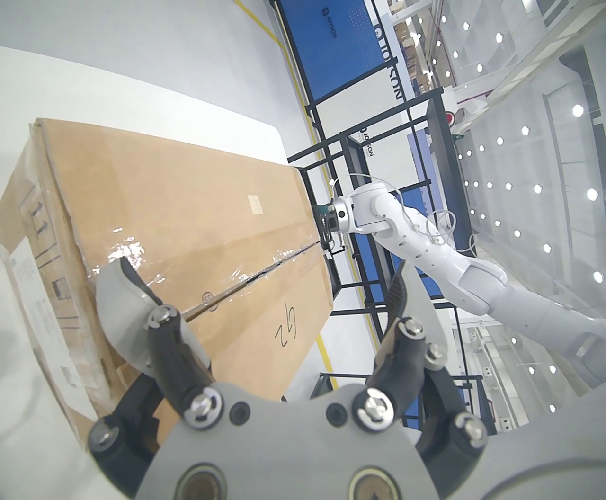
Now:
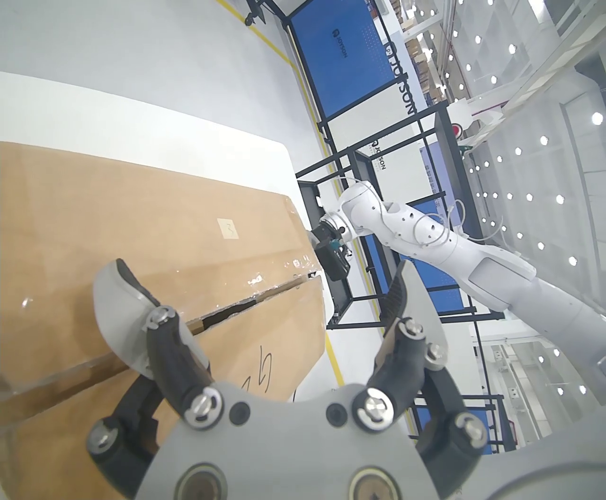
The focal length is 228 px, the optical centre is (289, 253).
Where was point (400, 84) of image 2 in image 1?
[389, 68]
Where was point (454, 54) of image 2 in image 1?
[442, 40]
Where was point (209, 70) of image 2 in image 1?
[193, 45]
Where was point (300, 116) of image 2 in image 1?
[288, 98]
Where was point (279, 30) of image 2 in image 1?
[266, 5]
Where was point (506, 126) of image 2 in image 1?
[489, 115]
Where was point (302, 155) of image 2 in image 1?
[291, 139]
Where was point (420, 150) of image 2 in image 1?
[407, 137]
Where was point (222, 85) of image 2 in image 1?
[207, 62]
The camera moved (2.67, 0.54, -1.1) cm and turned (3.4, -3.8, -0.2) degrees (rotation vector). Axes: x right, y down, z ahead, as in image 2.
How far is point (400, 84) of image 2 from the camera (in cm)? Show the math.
Match in image 1: (389, 68)
Lens distortion: too large to triangulate
Depth by eye ≈ 239.1 cm
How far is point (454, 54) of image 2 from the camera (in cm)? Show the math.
Match in image 1: (442, 40)
Lens distortion: too large to triangulate
Depth by eye ≈ 346.8 cm
